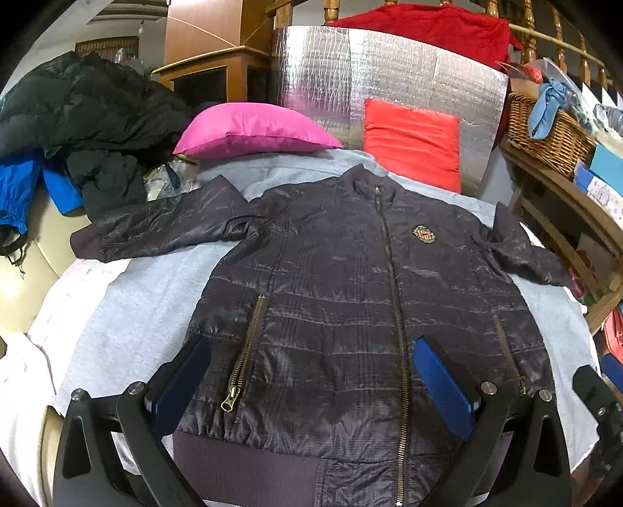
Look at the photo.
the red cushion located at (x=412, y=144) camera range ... 733 millimeters
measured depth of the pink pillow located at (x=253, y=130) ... 470 millimeters
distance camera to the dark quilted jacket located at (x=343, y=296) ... 302 millimeters
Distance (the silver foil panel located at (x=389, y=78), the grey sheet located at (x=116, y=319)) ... 1121 millimeters
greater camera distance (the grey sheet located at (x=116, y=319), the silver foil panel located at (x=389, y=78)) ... The silver foil panel
